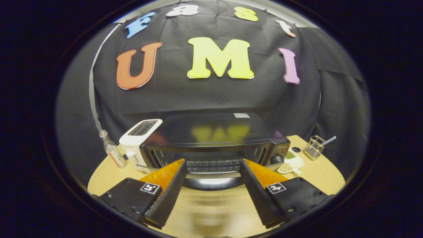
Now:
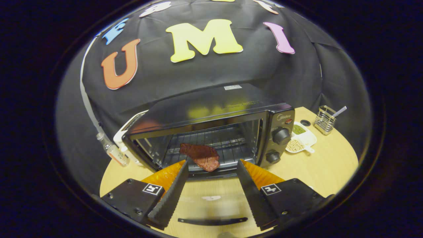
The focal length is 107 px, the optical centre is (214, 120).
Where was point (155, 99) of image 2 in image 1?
[164, 110]
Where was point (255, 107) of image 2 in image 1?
[261, 139]
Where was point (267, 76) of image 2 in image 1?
[269, 105]
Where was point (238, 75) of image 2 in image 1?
[244, 102]
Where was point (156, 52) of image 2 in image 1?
[174, 62]
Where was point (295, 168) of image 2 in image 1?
hidden
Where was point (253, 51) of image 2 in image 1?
[263, 79]
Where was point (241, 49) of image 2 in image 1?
[252, 76]
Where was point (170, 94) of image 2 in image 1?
[179, 108]
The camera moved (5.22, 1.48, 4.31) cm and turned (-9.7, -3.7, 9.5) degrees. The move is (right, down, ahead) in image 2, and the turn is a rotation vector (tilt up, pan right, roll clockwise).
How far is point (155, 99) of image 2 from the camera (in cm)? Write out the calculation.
Match in image 1: (164, 110)
Lens distortion: too large to triangulate
Depth by eye ≈ 45.9 cm
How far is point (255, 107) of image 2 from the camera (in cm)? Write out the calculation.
Match in image 1: (261, 139)
Lens distortion: too large to triangulate
Depth by eye ≈ 15.2 cm
